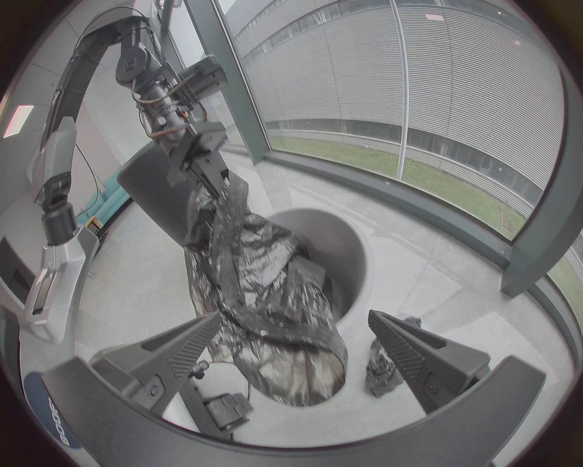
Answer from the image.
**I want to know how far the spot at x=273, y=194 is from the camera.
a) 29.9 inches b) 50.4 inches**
a

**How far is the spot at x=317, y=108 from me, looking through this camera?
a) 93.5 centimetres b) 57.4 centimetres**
b

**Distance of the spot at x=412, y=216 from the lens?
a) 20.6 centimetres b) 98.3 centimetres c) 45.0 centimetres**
c

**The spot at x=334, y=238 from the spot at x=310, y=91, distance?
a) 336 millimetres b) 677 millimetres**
b

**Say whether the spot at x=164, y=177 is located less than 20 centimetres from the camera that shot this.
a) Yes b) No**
b

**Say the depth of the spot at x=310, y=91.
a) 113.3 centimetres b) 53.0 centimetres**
b

